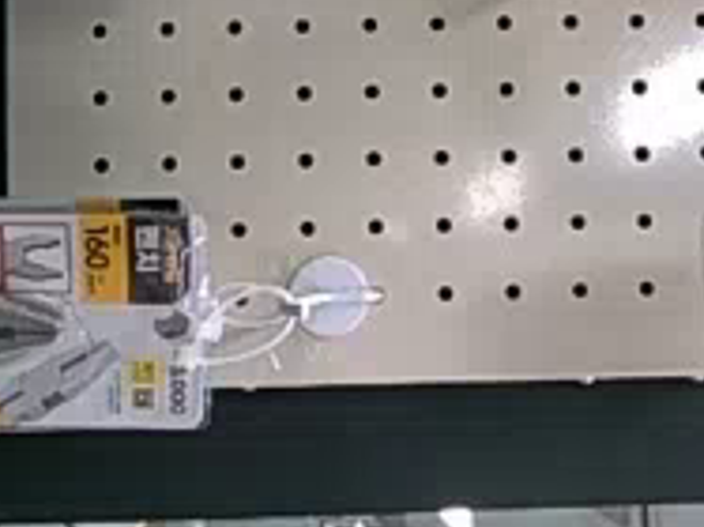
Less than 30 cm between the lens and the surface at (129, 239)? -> yes
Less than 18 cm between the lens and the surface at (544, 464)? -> no
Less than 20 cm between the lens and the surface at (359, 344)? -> no
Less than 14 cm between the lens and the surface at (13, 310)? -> no
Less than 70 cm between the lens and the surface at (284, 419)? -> yes
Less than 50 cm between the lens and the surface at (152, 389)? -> yes
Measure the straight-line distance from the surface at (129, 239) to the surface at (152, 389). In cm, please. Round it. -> approx. 5 cm
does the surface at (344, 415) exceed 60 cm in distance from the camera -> no
